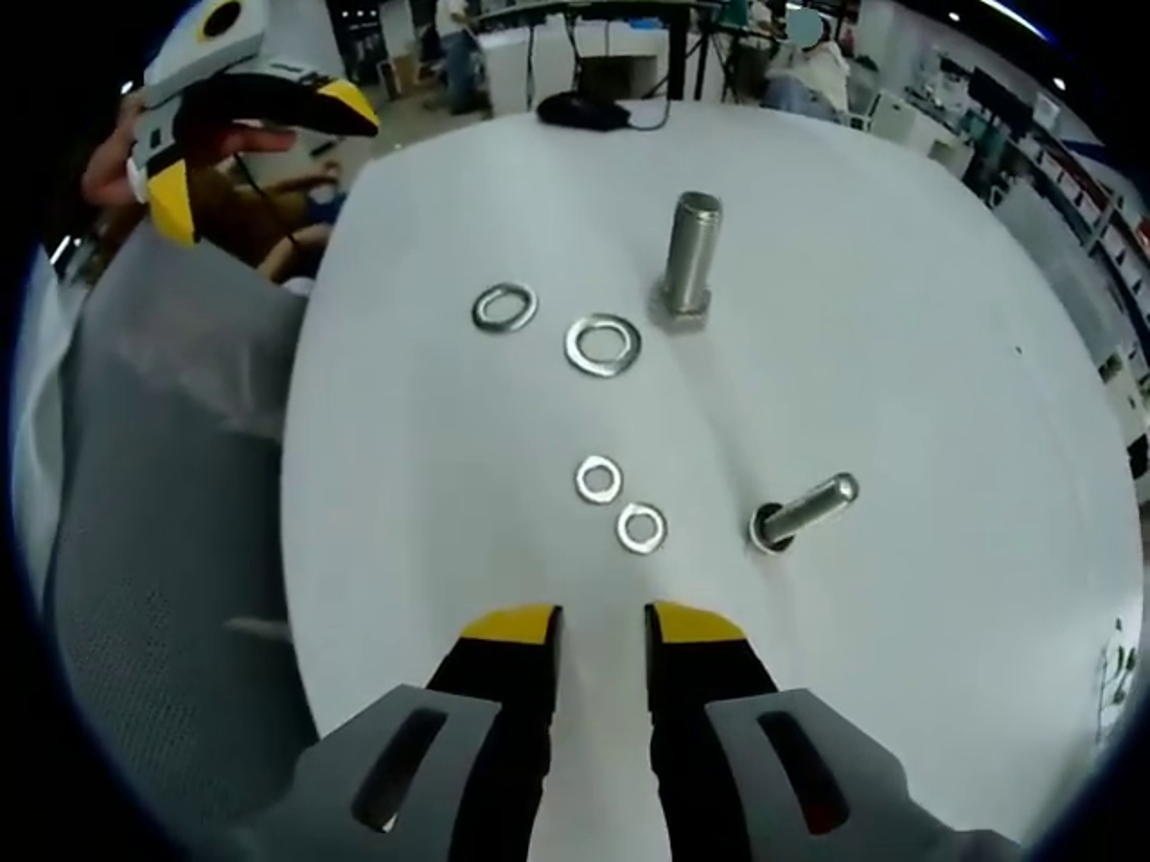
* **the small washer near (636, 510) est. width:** 19 mm
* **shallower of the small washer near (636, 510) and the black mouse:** the small washer
